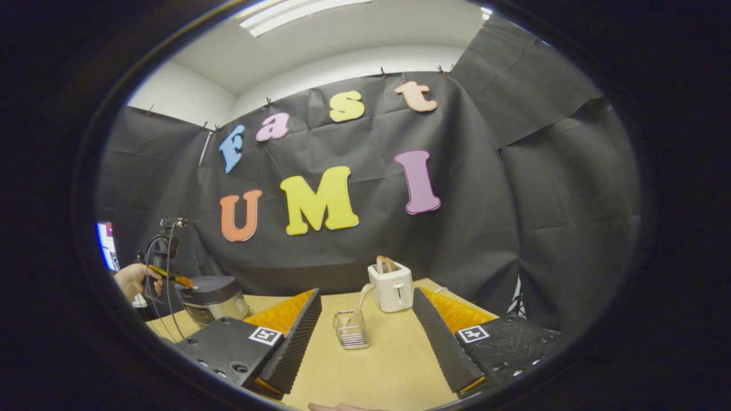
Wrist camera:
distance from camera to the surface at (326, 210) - 0.84 m
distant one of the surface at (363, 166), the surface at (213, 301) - the surface at (363, 166)
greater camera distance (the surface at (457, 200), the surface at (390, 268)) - the surface at (457, 200)
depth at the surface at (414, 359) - 0.29 m
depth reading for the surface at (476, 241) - 0.71 m
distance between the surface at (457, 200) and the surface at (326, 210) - 0.58 m
